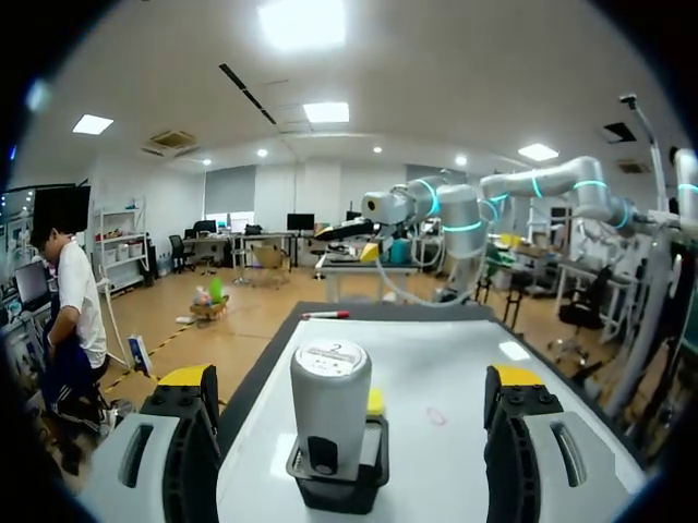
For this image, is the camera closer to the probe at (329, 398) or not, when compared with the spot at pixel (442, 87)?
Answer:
Yes
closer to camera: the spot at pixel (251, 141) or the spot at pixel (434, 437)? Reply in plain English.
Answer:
The spot at pixel (251, 141) and the spot at pixel (434, 437) differ in depth, and the closer of them is the spot at pixel (434, 437).
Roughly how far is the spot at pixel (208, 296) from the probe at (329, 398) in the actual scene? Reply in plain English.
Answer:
The spot at pixel (208, 296) and the probe at (329, 398) sit about 2.57 m from each other.
